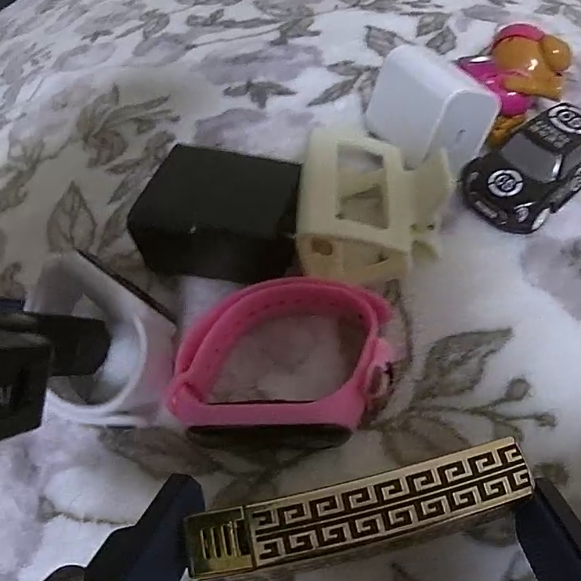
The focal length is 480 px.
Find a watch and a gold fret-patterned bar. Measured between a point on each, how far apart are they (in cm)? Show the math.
Watch: at (218, 424), depth ≈ 11.9 cm
Gold fret-patterned bar: at (474, 484), depth ≈ 10.1 cm
Gap across the image ≈ 6.2 cm
Depth gap = 11.9 - 10.1 = 1.8 cm
Distance = sqrt(gap across the image^2 + depth gap^2) = sqrt(6.2^2 + 1.8^2) = 6.5 cm
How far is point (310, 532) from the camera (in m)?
0.098
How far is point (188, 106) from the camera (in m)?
0.214
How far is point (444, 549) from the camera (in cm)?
11.9
